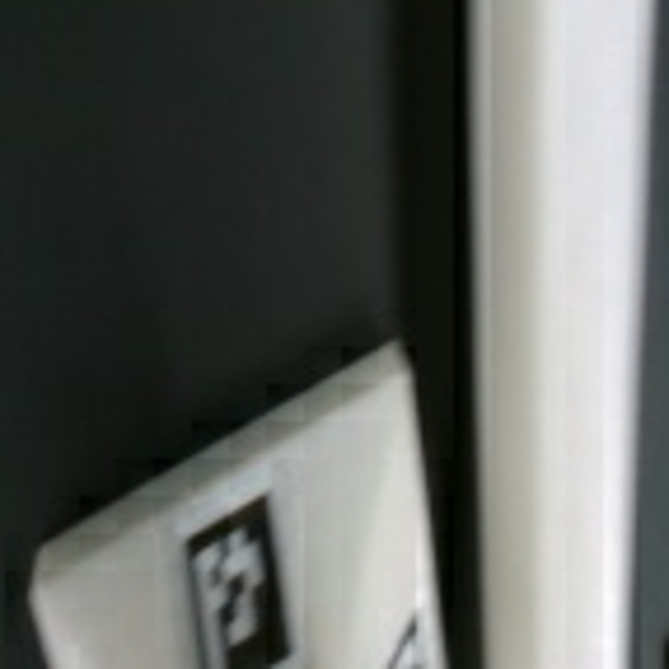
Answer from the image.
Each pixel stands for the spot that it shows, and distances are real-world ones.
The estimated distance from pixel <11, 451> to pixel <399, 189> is 0.09 m.
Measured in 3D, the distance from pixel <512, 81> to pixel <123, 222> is 0.08 m.
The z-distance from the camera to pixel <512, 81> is 0.14 m.
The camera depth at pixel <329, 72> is 0.16 m.
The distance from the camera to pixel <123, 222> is 0.15 m.
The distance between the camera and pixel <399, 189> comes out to 0.17 m.
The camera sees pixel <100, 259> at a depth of 0.15 m.
